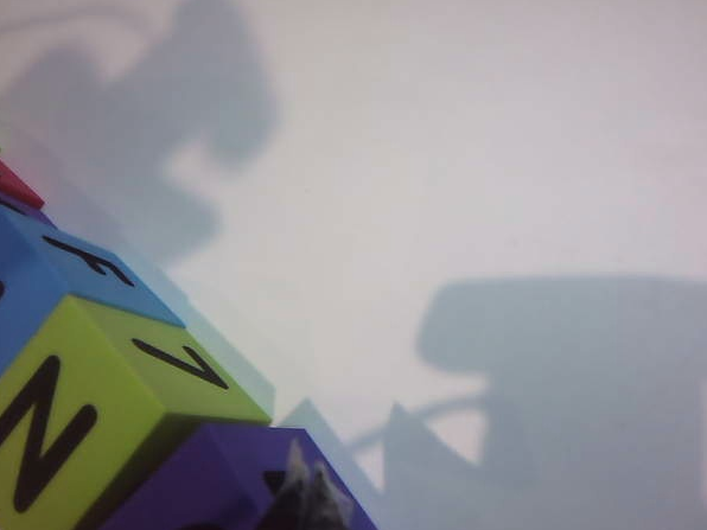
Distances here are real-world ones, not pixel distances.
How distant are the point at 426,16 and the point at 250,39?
75 millimetres

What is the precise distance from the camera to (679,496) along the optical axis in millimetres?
127

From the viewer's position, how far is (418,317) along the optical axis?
0.537 feet

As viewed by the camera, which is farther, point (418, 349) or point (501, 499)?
point (418, 349)

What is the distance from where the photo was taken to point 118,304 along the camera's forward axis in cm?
16.4

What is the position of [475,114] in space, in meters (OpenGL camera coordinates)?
(0.040, 0.049, -0.177)

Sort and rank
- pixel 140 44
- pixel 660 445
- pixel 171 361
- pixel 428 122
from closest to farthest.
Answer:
pixel 660 445
pixel 171 361
pixel 428 122
pixel 140 44

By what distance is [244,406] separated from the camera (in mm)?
163

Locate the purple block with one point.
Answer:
(209, 497)

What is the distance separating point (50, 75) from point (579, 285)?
26.3cm

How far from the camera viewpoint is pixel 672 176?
0.149 metres

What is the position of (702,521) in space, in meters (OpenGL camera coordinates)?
(0.081, -0.060, -0.124)

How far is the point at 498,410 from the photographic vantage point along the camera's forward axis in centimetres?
14.7

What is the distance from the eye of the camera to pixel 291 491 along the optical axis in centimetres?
8.7

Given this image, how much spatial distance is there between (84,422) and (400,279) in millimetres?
95

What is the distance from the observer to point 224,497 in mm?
114

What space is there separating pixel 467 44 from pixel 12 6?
0.267 meters

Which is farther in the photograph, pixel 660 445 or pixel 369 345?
pixel 369 345
